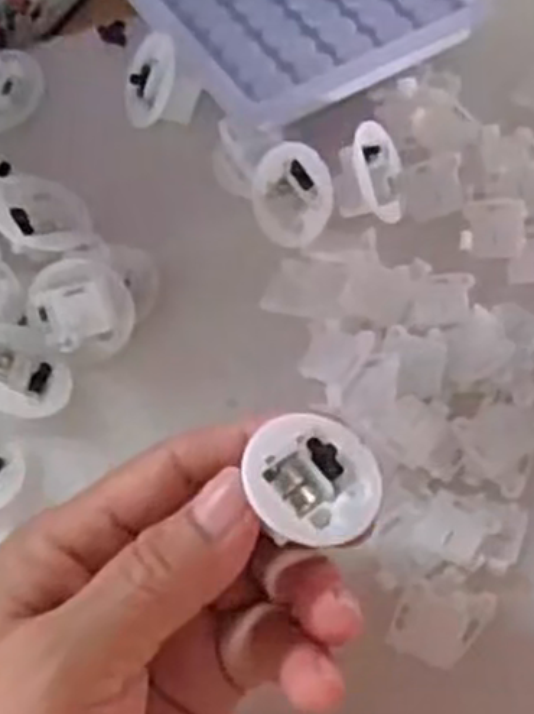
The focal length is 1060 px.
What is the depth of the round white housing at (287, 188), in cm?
34.3
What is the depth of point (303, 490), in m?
0.243
